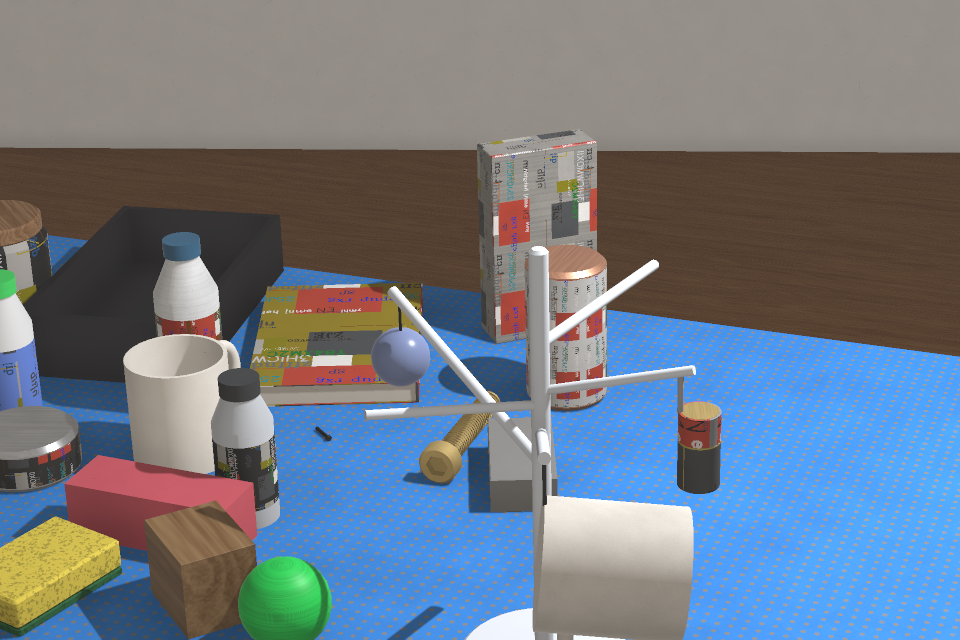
- Can you tell me whether the can near column 586, row 340 or the ball near column 400, row 356 is closer to the camera?
- The ball, it seems.
- Can you tell me whether the surface at column 469, row 62 or the mug near column 175, row 401 is closer to the camera?
- The mug near column 175, row 401, it seems.
- The surface at column 298, row 402 is how far from the camera? [feet]
- The depth is 5.6 feet.
